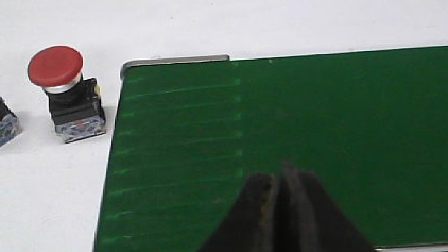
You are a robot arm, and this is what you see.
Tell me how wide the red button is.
Around 3.7 centimeters

